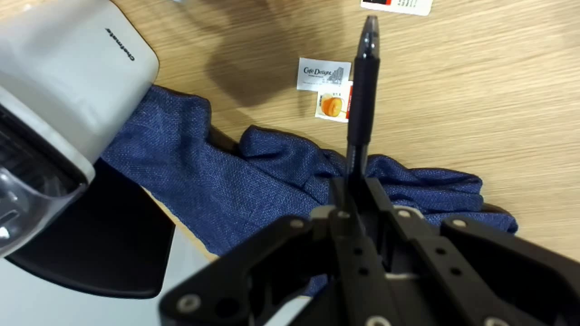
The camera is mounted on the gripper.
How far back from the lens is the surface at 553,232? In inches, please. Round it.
20in
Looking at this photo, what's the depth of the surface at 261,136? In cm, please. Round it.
43cm
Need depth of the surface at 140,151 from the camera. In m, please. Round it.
0.51m
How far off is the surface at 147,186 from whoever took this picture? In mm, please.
550mm
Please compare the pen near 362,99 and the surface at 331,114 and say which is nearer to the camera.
The pen near 362,99
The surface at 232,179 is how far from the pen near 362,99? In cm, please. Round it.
32cm
